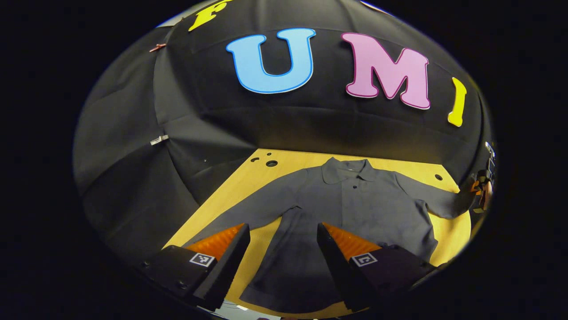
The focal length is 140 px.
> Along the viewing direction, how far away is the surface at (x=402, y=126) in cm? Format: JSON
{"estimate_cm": 37.7}
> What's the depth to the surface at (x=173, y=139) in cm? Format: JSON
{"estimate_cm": 56.9}
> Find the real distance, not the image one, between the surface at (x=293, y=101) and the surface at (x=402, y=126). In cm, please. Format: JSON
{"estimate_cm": 43.1}
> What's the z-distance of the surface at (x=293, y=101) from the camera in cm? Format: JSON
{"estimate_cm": 47.6}
